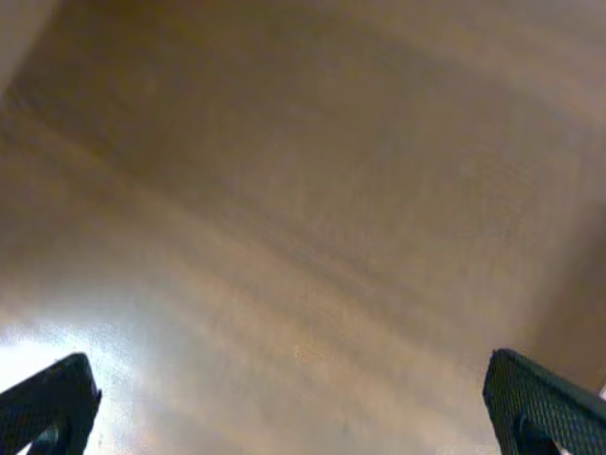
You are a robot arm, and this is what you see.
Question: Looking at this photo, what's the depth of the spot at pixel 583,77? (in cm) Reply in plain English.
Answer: It's roughly 41.6 centimeters from the lens.

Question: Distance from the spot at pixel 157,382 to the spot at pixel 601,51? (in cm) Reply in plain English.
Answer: Somewhere around 56.7 centimeters.

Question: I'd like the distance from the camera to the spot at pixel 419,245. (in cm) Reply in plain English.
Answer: Around 41.0 centimeters.

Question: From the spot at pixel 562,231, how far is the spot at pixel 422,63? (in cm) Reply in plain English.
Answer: About 22.1 centimeters.

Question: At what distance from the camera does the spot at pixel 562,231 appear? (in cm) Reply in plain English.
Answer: That's 39.6 centimeters.

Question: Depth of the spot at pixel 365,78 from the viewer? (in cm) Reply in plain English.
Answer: Its depth is about 44.2 centimeters.

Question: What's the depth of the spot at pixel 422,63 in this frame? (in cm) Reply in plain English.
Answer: Depth: 43.8 centimeters.

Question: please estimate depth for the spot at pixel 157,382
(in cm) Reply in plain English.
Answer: I'd estimate 42.0 centimeters.

